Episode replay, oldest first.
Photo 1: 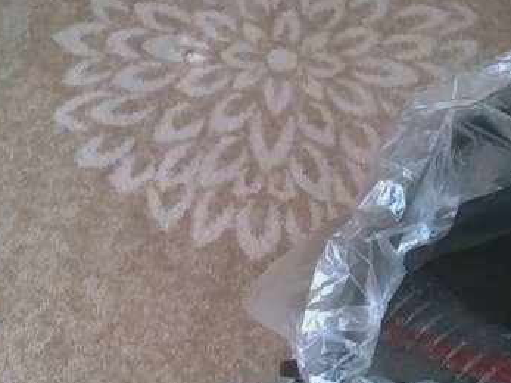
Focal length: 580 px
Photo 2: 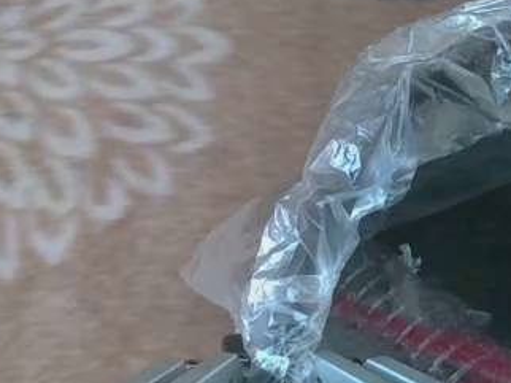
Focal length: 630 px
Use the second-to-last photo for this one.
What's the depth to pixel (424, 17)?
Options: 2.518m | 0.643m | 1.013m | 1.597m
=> 0.643m
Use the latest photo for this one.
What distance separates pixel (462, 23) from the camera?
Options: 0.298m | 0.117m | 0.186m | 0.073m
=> 0.186m
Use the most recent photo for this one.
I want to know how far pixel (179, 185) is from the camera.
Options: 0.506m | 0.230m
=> 0.506m
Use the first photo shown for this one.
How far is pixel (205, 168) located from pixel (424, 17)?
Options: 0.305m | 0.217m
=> 0.305m
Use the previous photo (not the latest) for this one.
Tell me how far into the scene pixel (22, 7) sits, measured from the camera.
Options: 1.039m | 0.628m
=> 0.628m
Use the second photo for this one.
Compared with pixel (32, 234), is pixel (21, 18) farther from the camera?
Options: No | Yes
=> Yes
